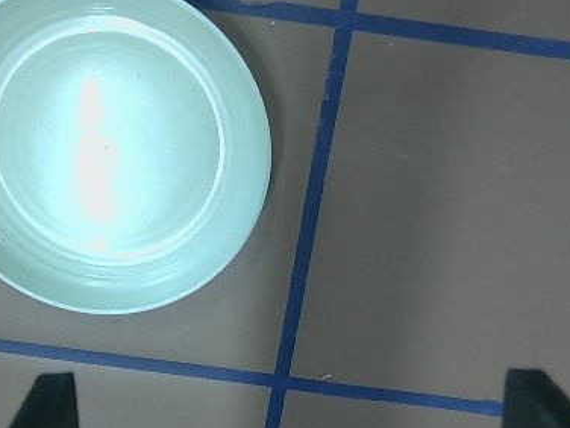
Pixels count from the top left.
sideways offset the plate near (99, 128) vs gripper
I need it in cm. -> 9.9 centimeters to the left, more or less.
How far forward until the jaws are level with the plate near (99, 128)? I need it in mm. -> Approximately 268 millimeters.
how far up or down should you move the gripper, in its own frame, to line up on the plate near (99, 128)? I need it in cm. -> You'd move 3.4 centimeters up.
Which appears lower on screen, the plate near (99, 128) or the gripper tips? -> The gripper tips are lower in the photo.
